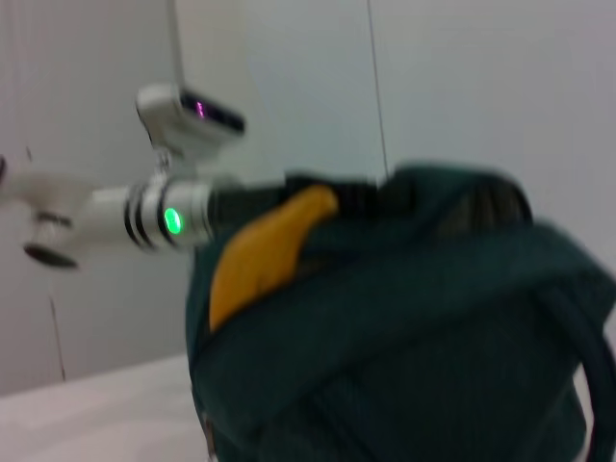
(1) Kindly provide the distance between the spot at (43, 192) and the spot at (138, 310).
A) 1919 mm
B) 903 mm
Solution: B)
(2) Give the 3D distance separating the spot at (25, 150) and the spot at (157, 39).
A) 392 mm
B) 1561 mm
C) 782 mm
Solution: A)
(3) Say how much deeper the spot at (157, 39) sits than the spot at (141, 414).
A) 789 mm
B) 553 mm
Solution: A)
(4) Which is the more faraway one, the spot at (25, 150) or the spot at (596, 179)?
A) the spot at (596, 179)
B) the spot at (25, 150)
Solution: B)
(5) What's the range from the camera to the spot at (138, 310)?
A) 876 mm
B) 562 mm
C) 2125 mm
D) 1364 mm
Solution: D)
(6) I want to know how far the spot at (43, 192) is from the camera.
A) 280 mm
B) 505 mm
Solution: B)
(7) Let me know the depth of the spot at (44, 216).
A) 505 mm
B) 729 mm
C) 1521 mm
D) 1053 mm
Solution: A)
